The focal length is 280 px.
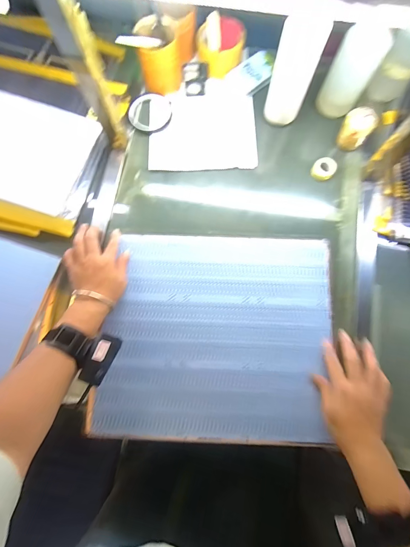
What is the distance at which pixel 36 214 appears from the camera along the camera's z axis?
57.8 centimetres

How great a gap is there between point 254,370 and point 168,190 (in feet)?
1.214

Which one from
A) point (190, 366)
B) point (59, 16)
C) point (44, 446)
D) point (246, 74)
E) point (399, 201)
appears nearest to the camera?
point (59, 16)

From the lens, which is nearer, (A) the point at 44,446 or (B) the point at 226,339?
(B) the point at 226,339

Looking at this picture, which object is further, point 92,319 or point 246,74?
point 246,74

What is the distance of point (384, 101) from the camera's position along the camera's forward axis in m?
0.597

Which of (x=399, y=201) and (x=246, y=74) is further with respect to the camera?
(x=246, y=74)

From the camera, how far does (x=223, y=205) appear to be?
543 mm

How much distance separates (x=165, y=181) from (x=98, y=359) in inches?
13.96

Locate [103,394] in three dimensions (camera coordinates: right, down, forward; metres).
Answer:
(-0.168, 0.200, 0.462)

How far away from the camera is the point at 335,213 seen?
0.534 metres

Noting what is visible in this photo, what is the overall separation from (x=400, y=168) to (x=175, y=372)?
22.33 inches

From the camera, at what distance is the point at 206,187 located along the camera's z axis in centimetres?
55.1

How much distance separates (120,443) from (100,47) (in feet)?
3.505

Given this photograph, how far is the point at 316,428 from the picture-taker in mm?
439

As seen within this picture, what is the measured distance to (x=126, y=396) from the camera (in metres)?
0.464

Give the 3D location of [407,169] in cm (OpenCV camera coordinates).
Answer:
(39.1, -20.1, 54.0)

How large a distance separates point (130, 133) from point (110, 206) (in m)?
0.162

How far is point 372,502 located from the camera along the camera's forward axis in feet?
1.106

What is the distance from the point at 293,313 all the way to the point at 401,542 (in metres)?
0.295

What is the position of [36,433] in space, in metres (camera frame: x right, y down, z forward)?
(-0.198, 0.187, 0.328)

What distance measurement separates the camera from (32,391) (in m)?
0.347

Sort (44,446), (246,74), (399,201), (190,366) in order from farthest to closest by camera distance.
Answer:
1. (44,446)
2. (246,74)
3. (399,201)
4. (190,366)
